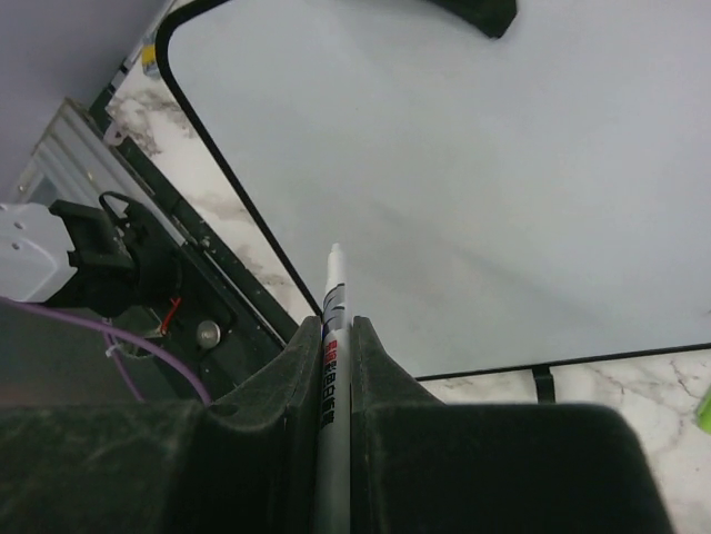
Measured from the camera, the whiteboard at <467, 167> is 21.9 centimeters away.
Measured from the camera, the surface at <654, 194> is 22.1 centimeters away.
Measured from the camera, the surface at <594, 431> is 3.5 centimeters away.
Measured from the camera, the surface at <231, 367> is 44.9 centimeters away.
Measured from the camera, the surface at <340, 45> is 19.0 centimeters away.
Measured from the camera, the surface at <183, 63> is 20.4 centimeters away.
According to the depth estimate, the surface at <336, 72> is 19.8 centimeters from the camera.
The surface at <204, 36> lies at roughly 19.4 centimeters from the camera.
